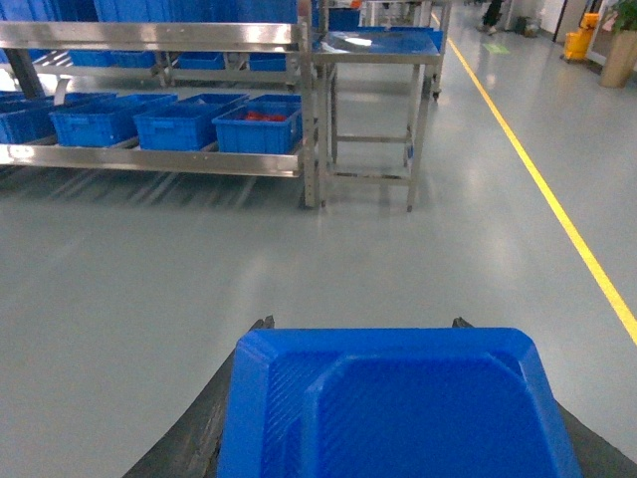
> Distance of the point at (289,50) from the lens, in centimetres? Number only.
161.6
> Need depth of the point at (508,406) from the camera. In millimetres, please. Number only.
61
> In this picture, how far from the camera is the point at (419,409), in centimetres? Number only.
6.1
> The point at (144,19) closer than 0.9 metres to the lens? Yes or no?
No
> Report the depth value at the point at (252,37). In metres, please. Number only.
1.591
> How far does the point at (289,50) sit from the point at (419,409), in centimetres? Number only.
177.0
